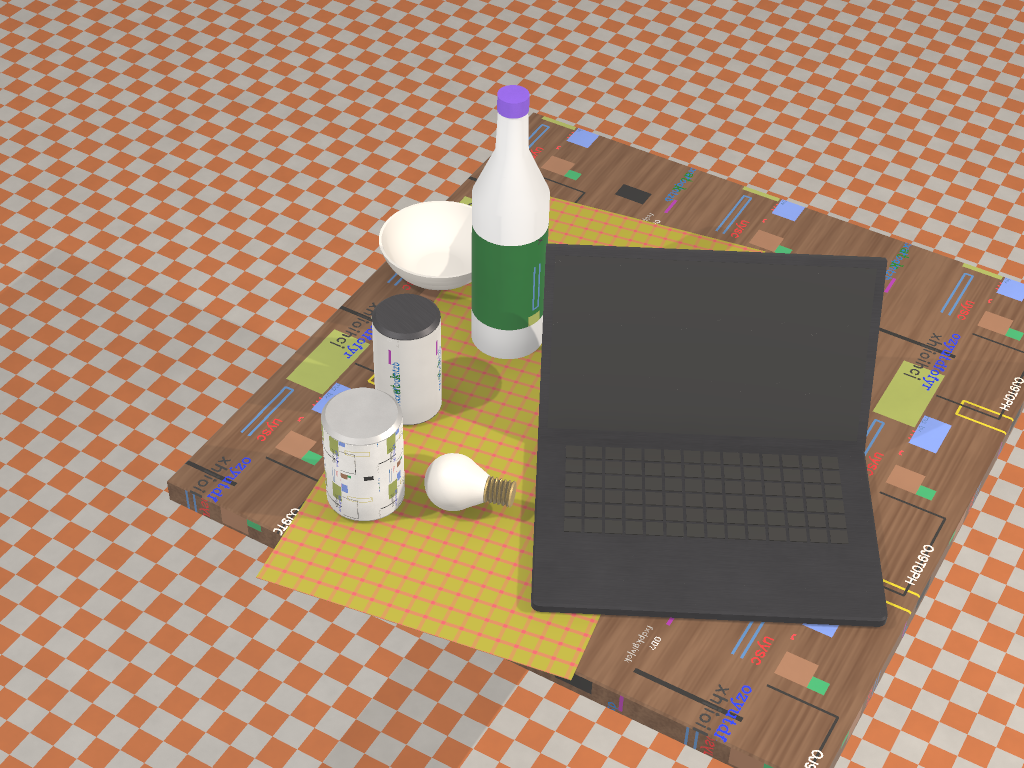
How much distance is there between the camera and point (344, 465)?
1.62 m

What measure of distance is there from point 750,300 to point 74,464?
49.14 inches

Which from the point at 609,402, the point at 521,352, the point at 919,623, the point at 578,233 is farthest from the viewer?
the point at 919,623

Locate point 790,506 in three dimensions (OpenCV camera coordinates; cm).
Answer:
(26.2, 11.5, 167.8)

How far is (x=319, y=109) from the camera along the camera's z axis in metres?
3.22

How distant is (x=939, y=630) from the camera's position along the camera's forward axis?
238.0 centimetres

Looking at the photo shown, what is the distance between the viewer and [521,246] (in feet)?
5.69

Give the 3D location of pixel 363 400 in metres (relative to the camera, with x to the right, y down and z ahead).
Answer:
(-0.136, 0.015, 1.631)

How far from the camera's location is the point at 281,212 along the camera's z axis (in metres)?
3.00

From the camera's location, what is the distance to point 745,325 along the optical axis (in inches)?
66.53

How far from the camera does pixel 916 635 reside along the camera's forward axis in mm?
2373

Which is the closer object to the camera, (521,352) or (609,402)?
(609,402)

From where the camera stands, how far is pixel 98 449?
2.59 meters

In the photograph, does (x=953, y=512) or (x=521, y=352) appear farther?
(x=521, y=352)

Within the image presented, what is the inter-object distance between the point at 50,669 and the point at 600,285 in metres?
1.03

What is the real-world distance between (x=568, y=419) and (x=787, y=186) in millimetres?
1460

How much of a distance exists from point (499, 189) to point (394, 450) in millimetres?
275
